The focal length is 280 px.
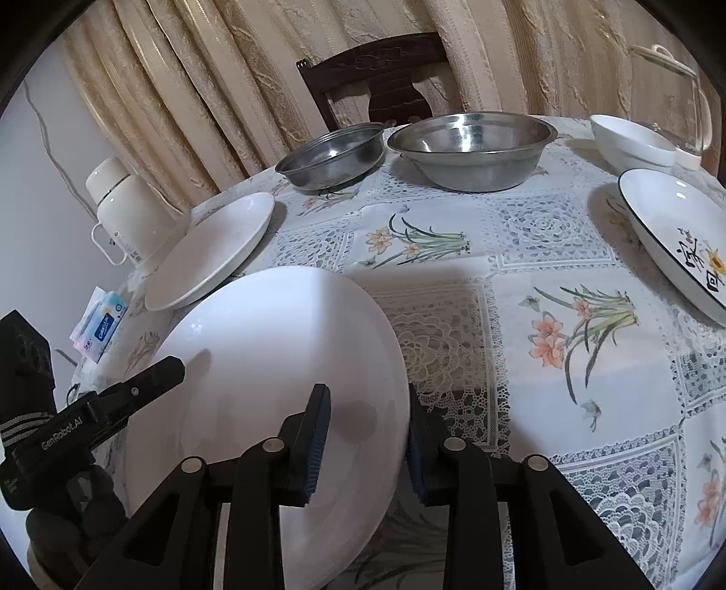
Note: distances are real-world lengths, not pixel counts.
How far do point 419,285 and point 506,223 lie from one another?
0.290 ft

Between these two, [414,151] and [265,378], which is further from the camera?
[414,151]

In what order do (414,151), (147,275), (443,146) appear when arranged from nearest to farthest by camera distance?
(414,151)
(443,146)
(147,275)

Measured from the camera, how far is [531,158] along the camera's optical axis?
0.547 ft

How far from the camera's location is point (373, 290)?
18.0cm

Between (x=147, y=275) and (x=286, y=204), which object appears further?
(x=147, y=275)

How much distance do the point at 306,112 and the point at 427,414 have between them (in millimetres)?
797

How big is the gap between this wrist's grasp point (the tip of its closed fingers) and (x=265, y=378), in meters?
0.08

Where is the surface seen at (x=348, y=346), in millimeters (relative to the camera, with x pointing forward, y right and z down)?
(145, -9, 14)

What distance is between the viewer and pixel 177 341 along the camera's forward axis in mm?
184

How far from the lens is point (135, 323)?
30.8 centimetres

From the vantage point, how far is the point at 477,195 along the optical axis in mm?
213

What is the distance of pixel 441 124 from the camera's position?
0.801 ft

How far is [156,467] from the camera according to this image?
135 millimetres

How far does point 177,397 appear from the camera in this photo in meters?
0.17

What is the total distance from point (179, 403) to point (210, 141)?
809 mm

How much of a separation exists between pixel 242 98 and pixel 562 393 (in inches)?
32.79

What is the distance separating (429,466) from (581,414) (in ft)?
0.26

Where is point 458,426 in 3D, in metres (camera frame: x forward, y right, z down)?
(0.112, 0.041, 0.047)

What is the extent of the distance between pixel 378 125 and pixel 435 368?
0.31 m

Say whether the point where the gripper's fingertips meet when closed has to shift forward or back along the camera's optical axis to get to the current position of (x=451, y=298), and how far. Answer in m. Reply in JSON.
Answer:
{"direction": "forward", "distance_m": 0.027}

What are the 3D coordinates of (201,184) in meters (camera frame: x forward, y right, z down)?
(0.732, -0.544, -0.446)

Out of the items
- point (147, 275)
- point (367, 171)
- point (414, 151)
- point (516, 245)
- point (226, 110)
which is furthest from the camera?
point (226, 110)

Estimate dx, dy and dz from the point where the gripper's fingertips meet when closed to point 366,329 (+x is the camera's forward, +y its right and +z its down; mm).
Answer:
(6, 0, -32)

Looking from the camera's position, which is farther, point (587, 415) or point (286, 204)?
point (286, 204)

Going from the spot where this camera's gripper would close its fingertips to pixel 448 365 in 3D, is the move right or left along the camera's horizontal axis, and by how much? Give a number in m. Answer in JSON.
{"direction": "right", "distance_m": 0.040}

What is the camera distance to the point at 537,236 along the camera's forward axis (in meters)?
0.16
